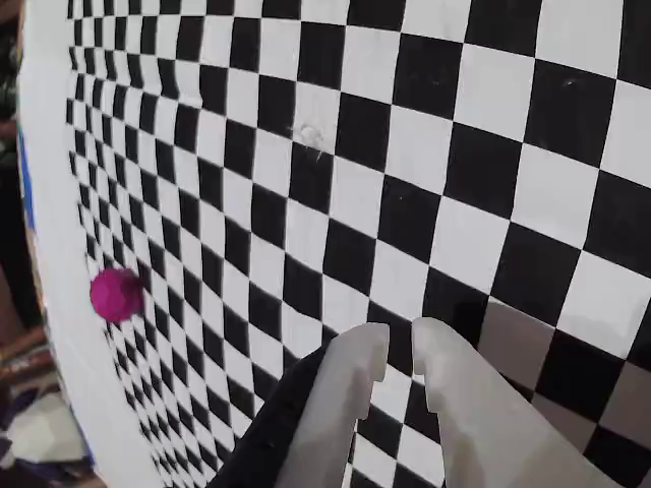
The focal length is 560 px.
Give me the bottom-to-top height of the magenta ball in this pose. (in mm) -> In this pose, the height of the magenta ball is 26 mm.
